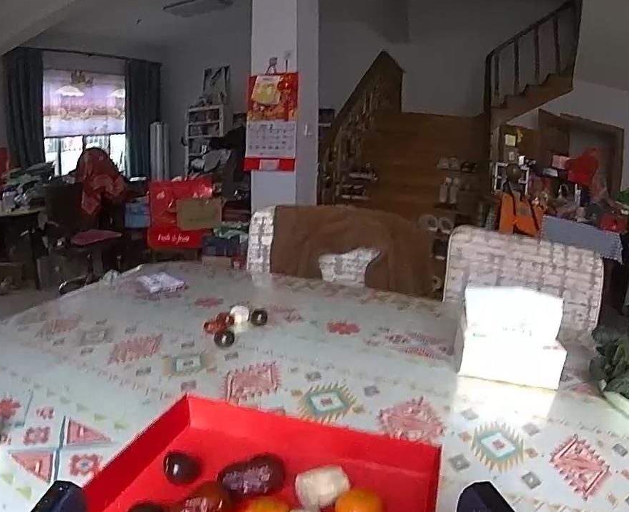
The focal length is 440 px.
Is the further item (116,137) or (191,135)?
(191,135)

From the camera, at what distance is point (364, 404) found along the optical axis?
0.441m

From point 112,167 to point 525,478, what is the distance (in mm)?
3801

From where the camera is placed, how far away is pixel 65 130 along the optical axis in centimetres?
541.2

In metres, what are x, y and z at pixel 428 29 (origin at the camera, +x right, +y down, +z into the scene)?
(1.459, -2.932, 4.922)

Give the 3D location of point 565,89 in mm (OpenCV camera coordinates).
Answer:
(2769, -1999, 4066)

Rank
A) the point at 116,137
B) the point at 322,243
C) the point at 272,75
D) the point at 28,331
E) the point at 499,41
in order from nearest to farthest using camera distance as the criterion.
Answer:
1. the point at 28,331
2. the point at 322,243
3. the point at 272,75
4. the point at 499,41
5. the point at 116,137

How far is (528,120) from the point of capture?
4280 mm

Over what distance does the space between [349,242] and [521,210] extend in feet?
6.485

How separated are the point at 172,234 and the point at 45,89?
409.3 cm

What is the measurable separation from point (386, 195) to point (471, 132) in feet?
3.924

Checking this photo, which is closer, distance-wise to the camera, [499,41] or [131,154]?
[499,41]

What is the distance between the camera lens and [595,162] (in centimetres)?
273.8

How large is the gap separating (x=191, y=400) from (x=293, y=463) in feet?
0.372

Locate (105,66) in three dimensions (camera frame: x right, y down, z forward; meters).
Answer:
(-3.085, -3.142, 5.876)

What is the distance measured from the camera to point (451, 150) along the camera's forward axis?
13.190 feet

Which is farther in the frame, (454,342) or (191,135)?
(191,135)

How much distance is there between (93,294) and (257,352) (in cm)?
43.5

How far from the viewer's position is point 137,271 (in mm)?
959

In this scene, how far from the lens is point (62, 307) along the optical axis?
2.327 ft

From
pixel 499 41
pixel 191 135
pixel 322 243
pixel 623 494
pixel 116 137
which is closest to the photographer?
pixel 623 494

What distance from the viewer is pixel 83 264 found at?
3.217m

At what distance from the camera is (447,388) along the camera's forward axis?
48.3cm
